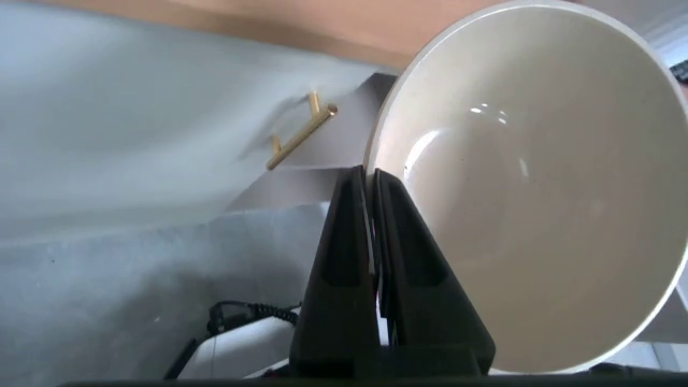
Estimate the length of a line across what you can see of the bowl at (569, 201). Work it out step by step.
Physical size ~ 13.7 cm
Opposite edges: (454, 23), (648, 322)
Size in the image = sqrt((648 - 454)**2 + (322 - 23)**2) = 356 px
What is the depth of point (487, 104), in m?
0.165
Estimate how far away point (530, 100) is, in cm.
16.2
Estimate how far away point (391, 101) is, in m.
0.119
